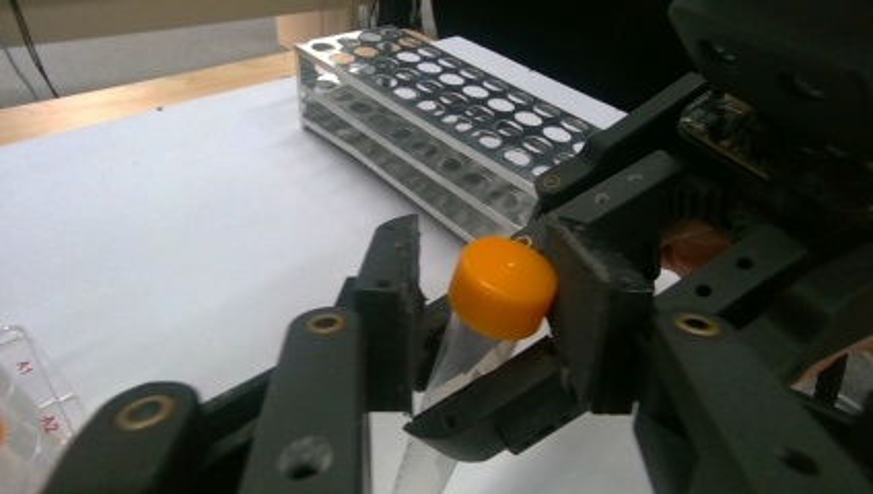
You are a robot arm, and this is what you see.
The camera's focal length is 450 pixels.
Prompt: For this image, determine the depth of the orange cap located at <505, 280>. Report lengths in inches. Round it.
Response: roughly 3 in

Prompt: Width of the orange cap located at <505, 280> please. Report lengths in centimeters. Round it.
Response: roughly 2 cm

